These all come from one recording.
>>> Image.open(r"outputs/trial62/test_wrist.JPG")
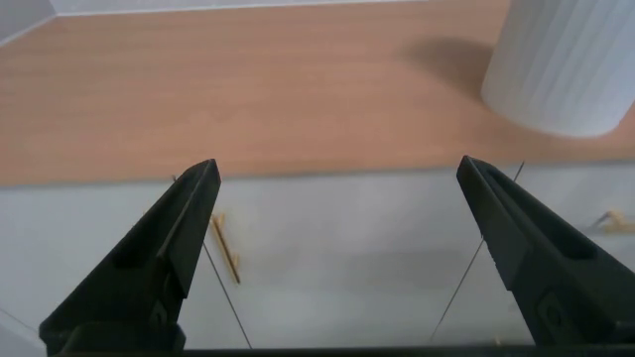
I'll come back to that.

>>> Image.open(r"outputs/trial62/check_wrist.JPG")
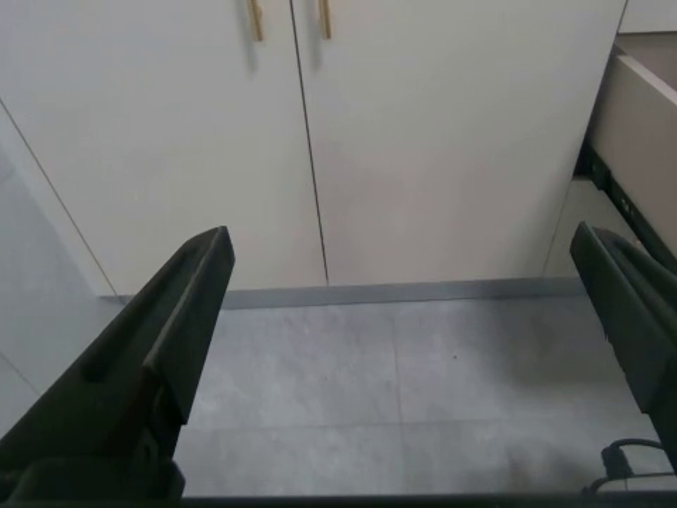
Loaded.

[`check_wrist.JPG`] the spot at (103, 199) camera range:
76.7 centimeters
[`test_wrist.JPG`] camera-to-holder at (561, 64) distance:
31.2 centimeters
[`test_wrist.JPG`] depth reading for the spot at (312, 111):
41.3 centimeters
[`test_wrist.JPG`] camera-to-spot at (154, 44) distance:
60.1 centimeters
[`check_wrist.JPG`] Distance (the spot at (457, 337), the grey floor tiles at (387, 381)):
17.7 centimeters
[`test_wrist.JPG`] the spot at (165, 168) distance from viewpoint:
33.9 centimeters
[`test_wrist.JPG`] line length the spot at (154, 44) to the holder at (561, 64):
63.5 centimeters
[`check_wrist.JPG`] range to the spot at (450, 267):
86.4 centimeters
